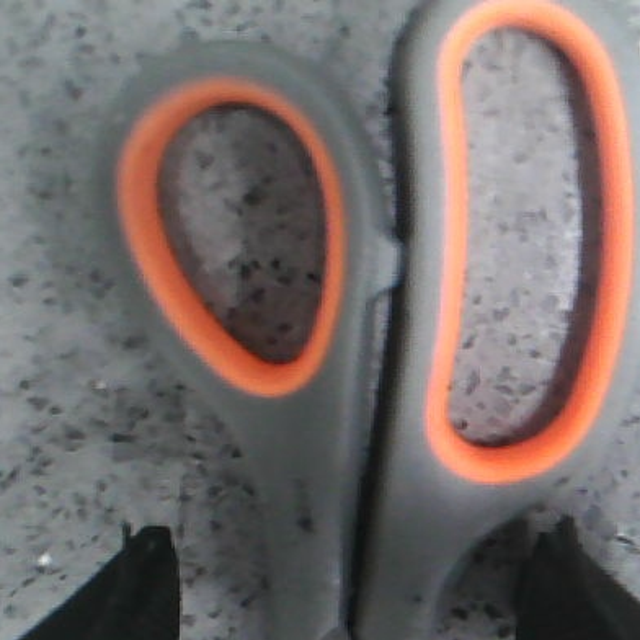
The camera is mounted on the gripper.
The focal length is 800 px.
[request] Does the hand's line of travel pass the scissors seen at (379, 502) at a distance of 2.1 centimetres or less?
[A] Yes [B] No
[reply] A
